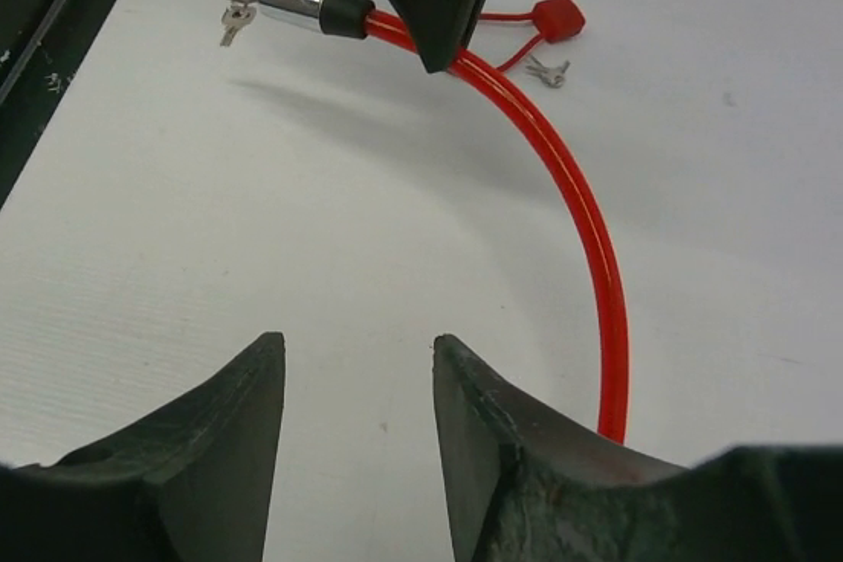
A person stands in front of the camera, facing it. Which of their hands, right or left, is nearer to the small key at (549, 72)?
Answer:
left
Would an arrow drawn from the gripper pointing away from the small key at (549, 72) aim to the left or right?
Answer:
left
